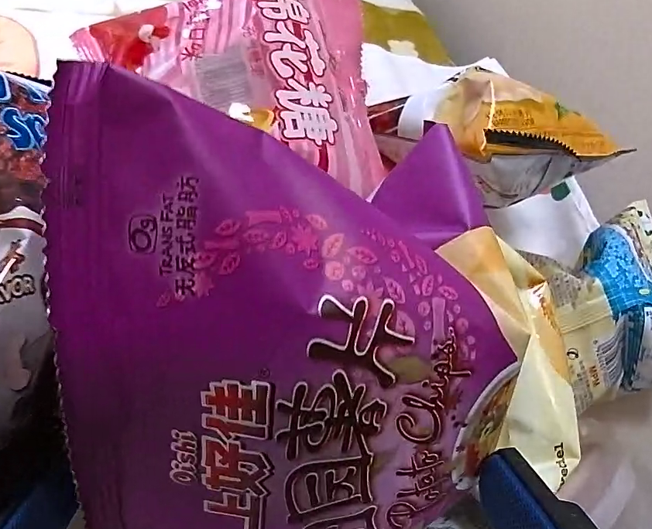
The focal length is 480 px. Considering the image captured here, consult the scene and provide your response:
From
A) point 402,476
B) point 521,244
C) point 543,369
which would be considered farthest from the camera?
point 521,244

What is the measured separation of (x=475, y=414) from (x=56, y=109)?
9.6 cm

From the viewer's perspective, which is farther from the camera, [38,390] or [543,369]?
[543,369]

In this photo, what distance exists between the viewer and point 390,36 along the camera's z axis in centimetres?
67.8

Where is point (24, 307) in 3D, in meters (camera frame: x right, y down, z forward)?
(-0.052, 0.006, 0.071)

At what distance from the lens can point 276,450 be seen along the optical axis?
0.080 metres

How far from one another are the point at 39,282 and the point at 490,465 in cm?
10.2

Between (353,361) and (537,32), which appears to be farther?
(537,32)

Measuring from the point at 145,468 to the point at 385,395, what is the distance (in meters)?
0.046

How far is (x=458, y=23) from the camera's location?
88.4 centimetres

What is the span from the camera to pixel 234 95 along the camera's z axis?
12.4 centimetres

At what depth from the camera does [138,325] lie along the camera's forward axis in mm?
70

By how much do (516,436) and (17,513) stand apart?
12.8 cm

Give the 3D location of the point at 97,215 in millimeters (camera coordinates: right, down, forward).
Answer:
(-33, -8, 64)

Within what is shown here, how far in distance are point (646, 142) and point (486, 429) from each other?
0.737 meters

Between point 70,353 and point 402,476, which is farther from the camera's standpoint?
point 402,476

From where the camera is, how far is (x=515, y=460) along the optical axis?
3.73 inches

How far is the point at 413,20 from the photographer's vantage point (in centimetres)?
74.2

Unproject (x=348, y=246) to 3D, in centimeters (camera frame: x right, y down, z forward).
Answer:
(0.4, -0.3, 7.7)

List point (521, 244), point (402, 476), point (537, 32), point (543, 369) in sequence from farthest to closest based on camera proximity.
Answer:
point (537, 32), point (521, 244), point (543, 369), point (402, 476)

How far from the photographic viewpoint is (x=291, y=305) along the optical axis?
0.073m

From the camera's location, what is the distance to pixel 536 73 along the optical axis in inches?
30.06

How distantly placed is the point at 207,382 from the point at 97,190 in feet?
0.115
